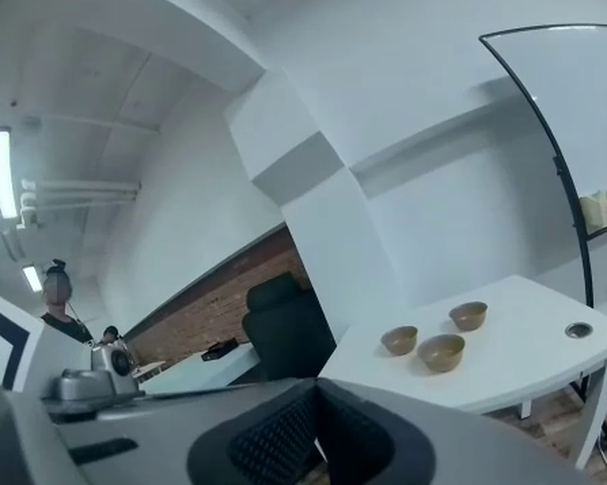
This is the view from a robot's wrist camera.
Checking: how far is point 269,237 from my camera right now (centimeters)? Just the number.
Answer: 131.5
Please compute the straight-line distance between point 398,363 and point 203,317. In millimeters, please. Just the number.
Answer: 1782
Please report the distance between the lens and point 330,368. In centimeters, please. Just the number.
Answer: 56.7
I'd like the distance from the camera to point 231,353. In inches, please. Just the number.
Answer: 50.0
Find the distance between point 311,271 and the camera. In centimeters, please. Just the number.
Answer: 99.6
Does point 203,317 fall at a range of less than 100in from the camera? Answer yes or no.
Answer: yes
